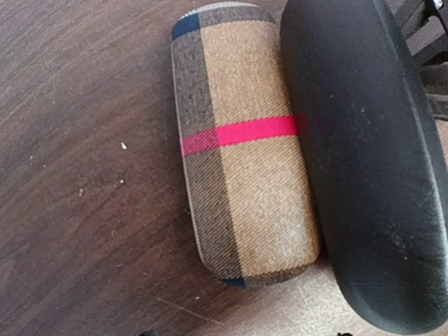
- What's the grasp width for the plaid case seen at <244, 147> (centimetres)? Number only.
= 5.4
- Which one's nearer, the black case seen at <375, 154> or the plaid case seen at <244, 147>?
= black case
- How much distance lies between the plaid case seen at <244, 147> and the black case seen at <375, 154>, point to point (centimetres)? Number only.
= 5.7
